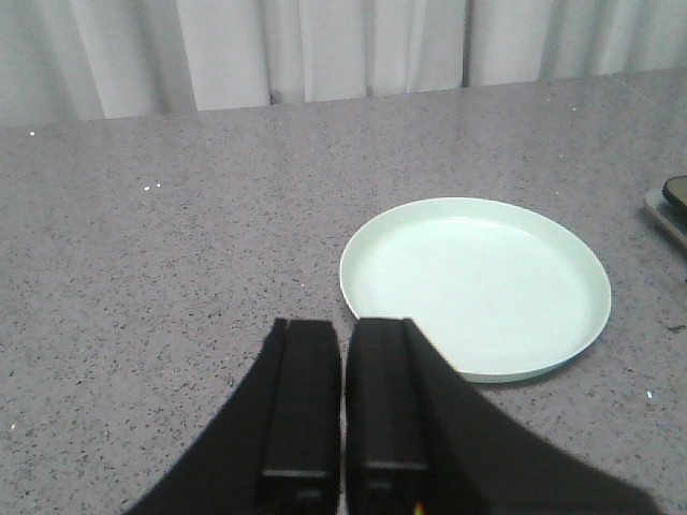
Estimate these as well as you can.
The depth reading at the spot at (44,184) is 54.3 cm.
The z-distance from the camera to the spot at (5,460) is 29.3 cm.
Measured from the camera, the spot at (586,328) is 33.9 cm away.
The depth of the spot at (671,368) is 32.3 cm.
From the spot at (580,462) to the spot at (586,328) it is 30.2 cm.
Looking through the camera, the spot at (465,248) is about 42.0 cm away.
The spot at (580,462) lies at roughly 6.6 cm from the camera.
